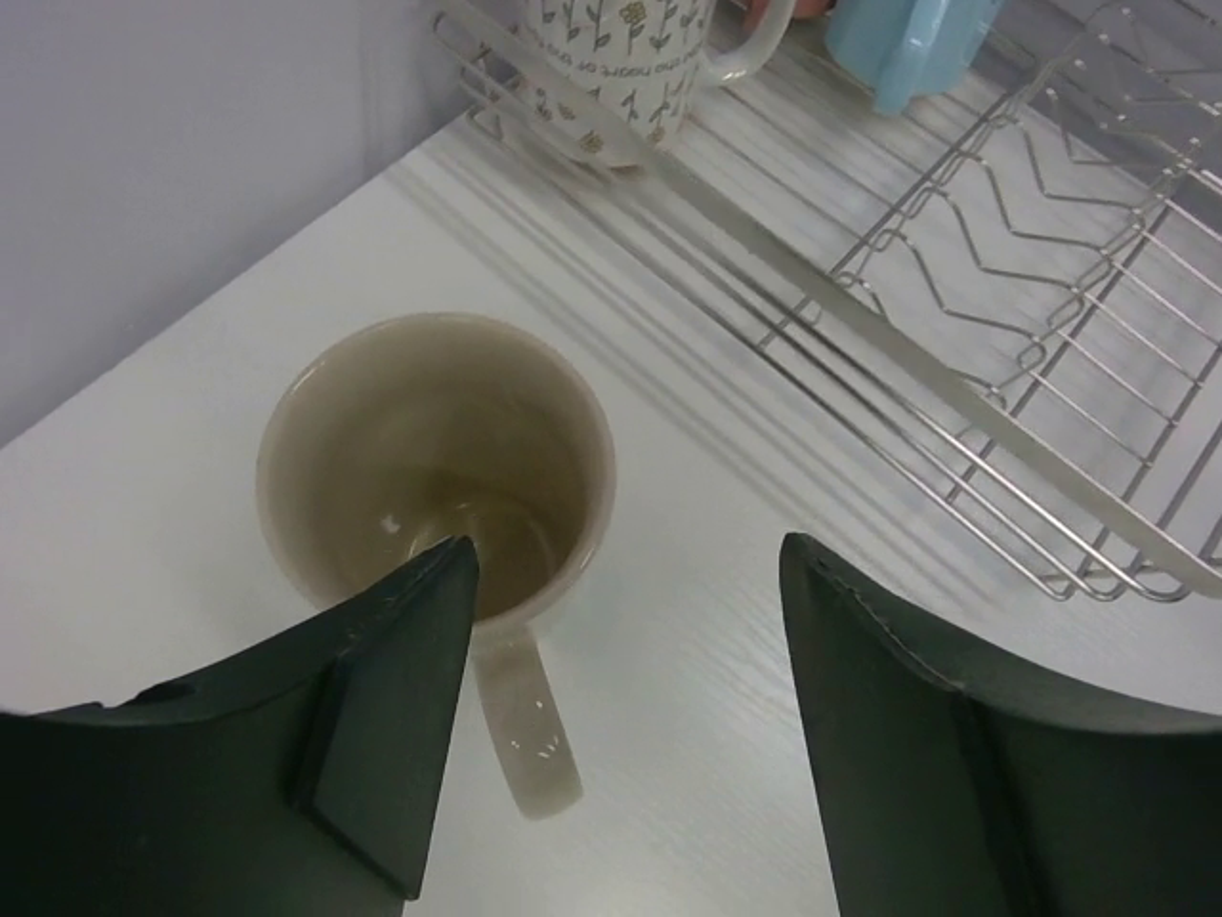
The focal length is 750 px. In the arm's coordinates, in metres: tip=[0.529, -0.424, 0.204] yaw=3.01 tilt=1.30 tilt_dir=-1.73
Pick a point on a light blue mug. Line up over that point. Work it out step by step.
Light blue mug: at (909, 48)
Spot straight below the gripper: (594, 681)
Gap right in the picture ≈ 0.146 m
Gap up in the picture ≈ 0.289 m
Picture right, in the arm's axes = (cos(yaw), sin(yaw)) = (cos(3.01), sin(3.01)) = (-0.991, 0.131)
Picture up, in the arm's axes = (-sin(yaw), cos(yaw)) = (-0.131, -0.991)
Move = gap right * picture right + gap up * picture up = 0.146 * (-0.991, 0.131) + 0.289 * (-0.131, -0.991) = (-0.183, -0.267) m
Goal = tip + move = (0.529, -0.424) + (-0.183, -0.267) = (0.346, -0.691) m
Length of the move = sqrt((-0.183)^2 + (-0.267)^2) = 0.324 m
Already lined up (within 0.02 m)? 0.324 >= 0.02, so no
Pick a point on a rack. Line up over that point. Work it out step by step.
Rack: at (1016, 237)
Spot straight below the gripper: (594, 681)
Gap right in the picture ≈ 0.230 m
Gap up in the picture ≈ 0.238 m
Picture right, in the arm's axes = (cos(yaw), sin(yaw)) = (cos(3.01), sin(3.01)) = (-0.991, 0.131)
Picture up, in the arm's axes = (-sin(yaw), cos(yaw)) = (-0.131, -0.991)
Move = gap right * picture right + gap up * picture up = 0.230 * (-0.991, 0.131) + 0.238 * (-0.131, -0.991) = (-0.259, -0.206) m
Goal = tip + move = (0.529, -0.424) + (-0.259, -0.206) = (0.270, -0.630) m
Length of the move = sqrt((-0.259)^2 + (-0.206)^2) = 0.331 m
Already lined up (within 0.02 m)? 0.331 >= 0.02, so no
